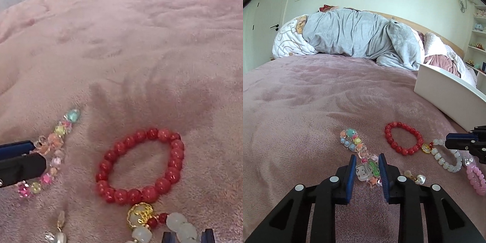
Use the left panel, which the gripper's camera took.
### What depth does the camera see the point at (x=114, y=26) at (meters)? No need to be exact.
0.42

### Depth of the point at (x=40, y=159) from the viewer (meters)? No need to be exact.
0.19

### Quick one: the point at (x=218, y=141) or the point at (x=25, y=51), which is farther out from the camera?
point at (x=25, y=51)

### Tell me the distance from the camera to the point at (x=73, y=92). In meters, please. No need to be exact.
0.29

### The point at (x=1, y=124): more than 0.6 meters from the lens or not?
No

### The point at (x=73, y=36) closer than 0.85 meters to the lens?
Yes

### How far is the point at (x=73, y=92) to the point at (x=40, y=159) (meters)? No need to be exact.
0.11

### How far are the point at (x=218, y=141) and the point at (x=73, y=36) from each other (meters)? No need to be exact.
0.33

